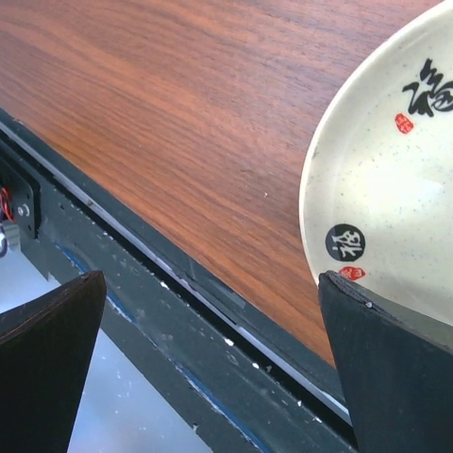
approach-axis distance from the fingertips to the small yellowish plate @ (418, 179):
1.0 inches
lateral correction for the small yellowish plate @ (418, 179):
Right
